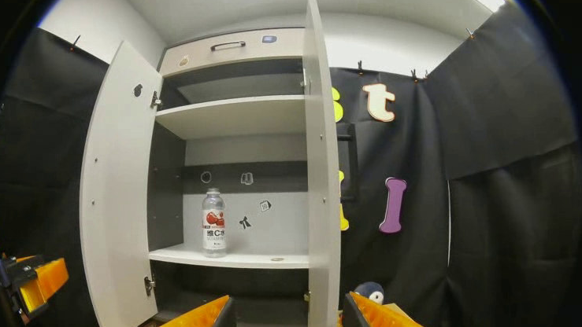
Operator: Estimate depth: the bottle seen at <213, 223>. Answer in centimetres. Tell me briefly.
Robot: Somewhere near 55cm.
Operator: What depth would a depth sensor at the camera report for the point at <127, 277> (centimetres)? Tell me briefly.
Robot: That's 40cm.
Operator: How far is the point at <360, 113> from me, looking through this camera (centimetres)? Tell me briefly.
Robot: Close to 121cm.
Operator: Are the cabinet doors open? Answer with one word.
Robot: Yes
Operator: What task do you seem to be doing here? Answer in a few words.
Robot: Possibly fetching or placing a bottle
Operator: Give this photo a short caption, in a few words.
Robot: Open white cabinet with a bottle inside
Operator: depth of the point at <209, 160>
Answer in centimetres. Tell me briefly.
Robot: Around 82cm.
